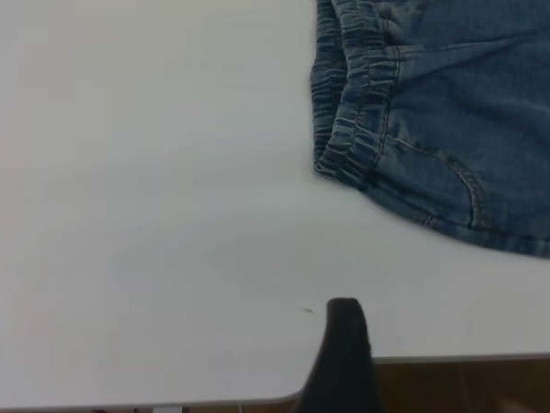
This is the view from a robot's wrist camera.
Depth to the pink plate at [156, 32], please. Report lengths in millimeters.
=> The camera can't see the pink plate from here.
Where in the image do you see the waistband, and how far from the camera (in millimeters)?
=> [349, 105], 446 millimeters
